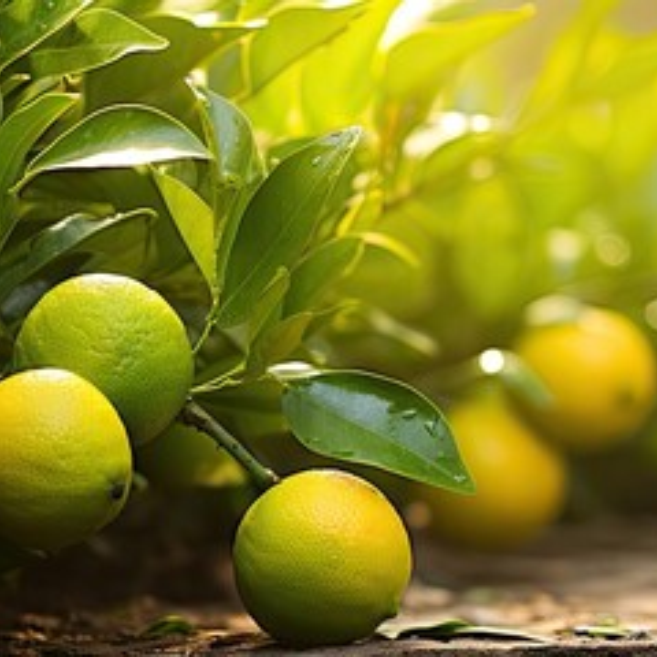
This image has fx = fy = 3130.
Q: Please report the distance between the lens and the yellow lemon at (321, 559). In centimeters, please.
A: 91.1cm from the camera.
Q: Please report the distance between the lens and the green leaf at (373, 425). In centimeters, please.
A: 94.3cm from the camera.
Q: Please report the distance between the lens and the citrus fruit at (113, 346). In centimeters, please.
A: 89.9cm from the camera.
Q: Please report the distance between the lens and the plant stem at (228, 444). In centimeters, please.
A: 92.8cm from the camera.
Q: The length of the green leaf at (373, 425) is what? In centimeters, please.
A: Somewhere around 6.8cm.
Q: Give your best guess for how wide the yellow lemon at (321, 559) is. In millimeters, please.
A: Maybe 52mm.
